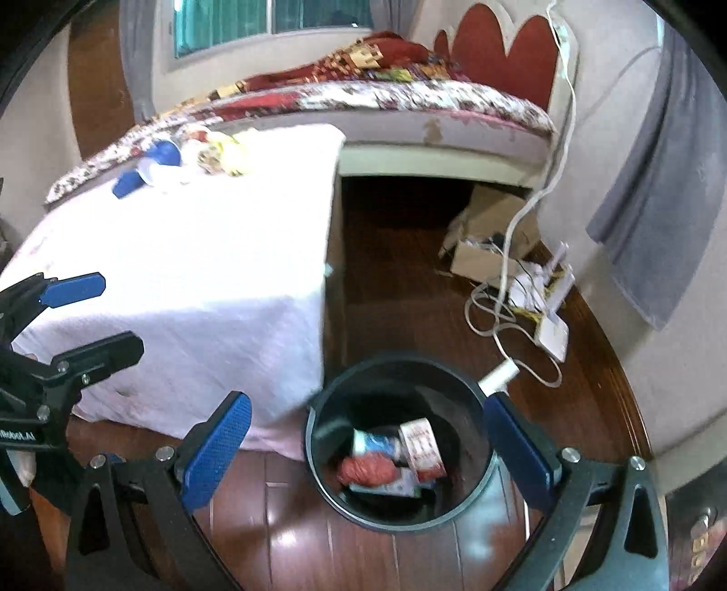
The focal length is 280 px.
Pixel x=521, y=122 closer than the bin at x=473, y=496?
no

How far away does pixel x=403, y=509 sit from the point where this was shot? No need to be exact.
411mm

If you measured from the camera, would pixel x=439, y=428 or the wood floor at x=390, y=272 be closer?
pixel x=439, y=428

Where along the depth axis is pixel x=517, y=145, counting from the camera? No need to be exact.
670mm

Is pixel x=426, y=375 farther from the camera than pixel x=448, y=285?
no

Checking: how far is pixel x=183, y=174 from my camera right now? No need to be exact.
321mm

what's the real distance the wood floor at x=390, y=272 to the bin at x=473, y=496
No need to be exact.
689mm

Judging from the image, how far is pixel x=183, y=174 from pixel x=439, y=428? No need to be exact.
597mm

